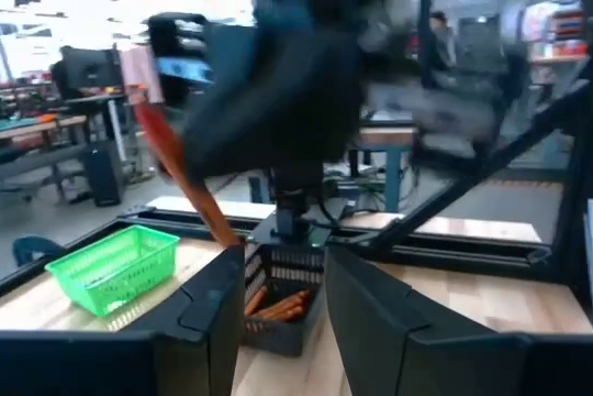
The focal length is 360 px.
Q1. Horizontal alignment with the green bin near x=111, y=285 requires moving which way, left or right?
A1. Left.

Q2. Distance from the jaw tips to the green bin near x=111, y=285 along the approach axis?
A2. 286 mm.

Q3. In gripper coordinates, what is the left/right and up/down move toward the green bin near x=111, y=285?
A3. 193 mm left / 197 mm down.

